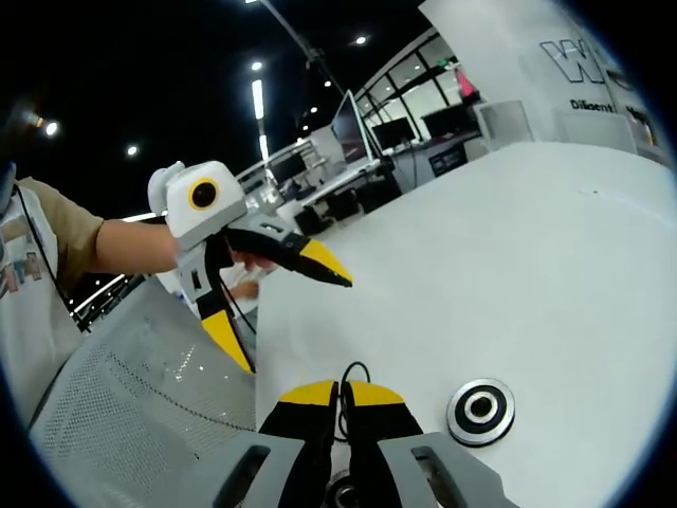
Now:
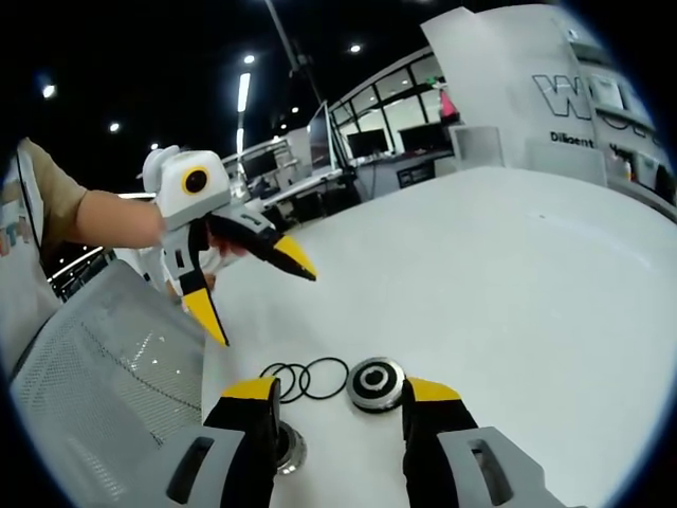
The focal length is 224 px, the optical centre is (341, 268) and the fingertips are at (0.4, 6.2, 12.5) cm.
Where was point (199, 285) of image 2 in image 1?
[218, 306]
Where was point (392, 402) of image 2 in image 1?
[499, 435]
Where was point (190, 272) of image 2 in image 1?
[208, 293]
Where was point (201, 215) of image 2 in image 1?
[217, 230]
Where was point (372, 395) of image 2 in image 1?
[474, 429]
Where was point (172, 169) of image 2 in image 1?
[177, 187]
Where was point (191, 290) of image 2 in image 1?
[210, 313]
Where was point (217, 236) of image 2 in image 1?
[239, 250]
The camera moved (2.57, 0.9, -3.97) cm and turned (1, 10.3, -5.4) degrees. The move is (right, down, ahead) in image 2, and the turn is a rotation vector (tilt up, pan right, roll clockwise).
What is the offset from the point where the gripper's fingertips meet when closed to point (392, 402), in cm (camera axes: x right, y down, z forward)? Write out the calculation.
In image 1: (499, 435)
Lens distortion: too large to triangulate
Depth ≈ 12.6 cm
Right of the camera ≈ 3.4 cm
Down from the camera ≈ 8.8 cm
From the fingertips = (right, down, depth) − fingertips = (3.4, 8.8, 12.6) − (0.4, 6.2, 12.5) = (3.0, 2.6, 0.1) cm
Between the fingers? no
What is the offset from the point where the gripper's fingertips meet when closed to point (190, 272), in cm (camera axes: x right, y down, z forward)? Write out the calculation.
In image 1: (208, 293)
Lens distortion: too large to triangulate
Depth ≈ 15.6 cm
Right of the camera ≈ -12.5 cm
Down from the camera ≈ 0.3 cm
From the fingertips = (right, down, depth) − fingertips = (-12.5, 0.3, 15.6) − (0.4, 6.2, 12.5) = (-12.9, -5.9, 3.1) cm
Between the fingers? no
